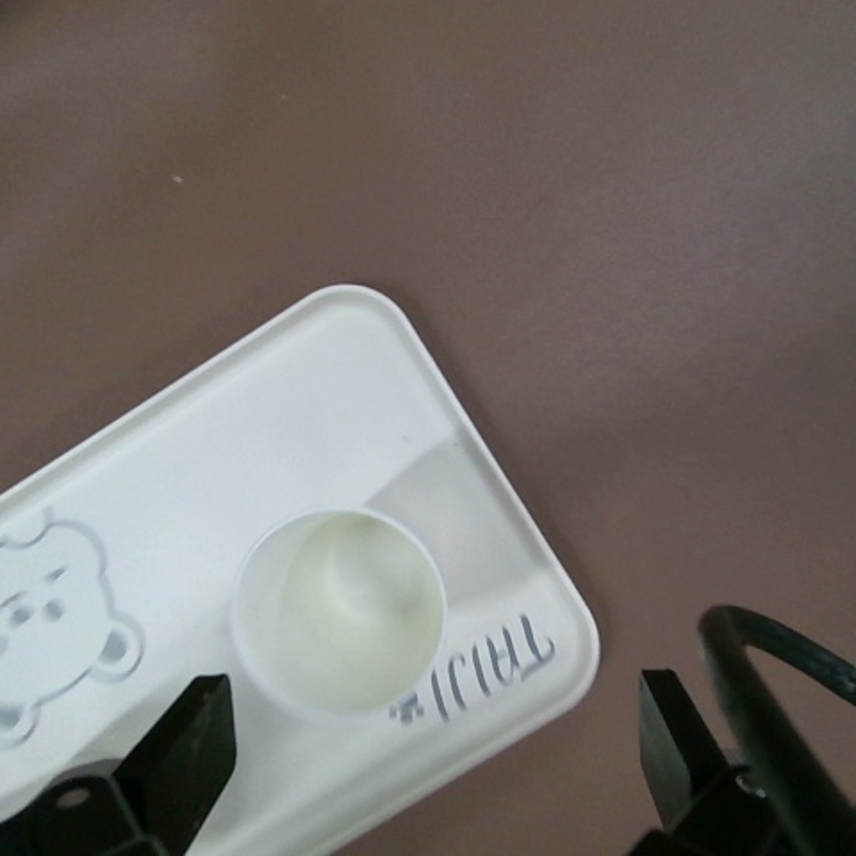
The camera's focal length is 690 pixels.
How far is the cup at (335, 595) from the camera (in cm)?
31.0
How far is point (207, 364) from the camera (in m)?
0.319
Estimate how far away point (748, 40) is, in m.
0.322
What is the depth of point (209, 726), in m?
0.137
